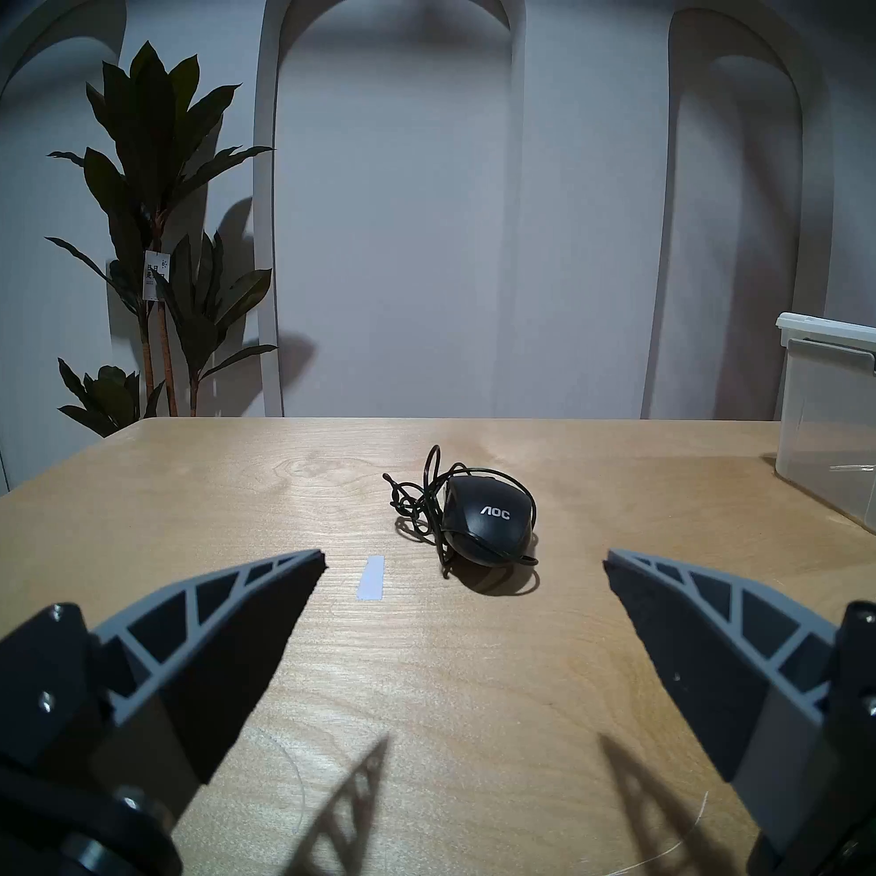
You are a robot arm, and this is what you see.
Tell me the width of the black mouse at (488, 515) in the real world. 2in
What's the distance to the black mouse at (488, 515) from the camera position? 10in
